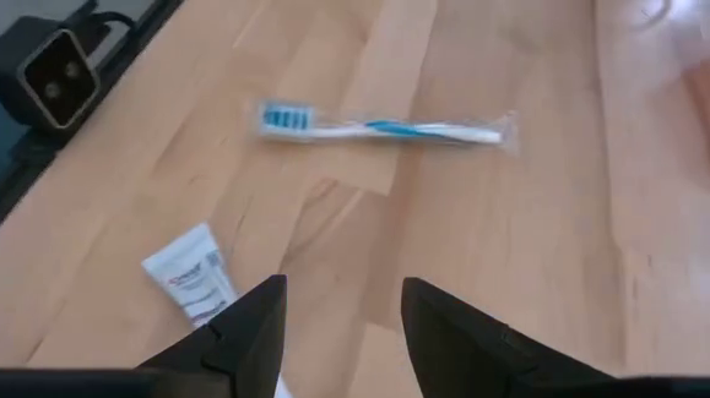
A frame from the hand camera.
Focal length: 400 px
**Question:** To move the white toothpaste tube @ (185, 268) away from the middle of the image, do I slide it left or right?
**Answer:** Left

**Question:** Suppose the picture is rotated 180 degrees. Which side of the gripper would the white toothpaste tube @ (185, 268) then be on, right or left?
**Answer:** Right

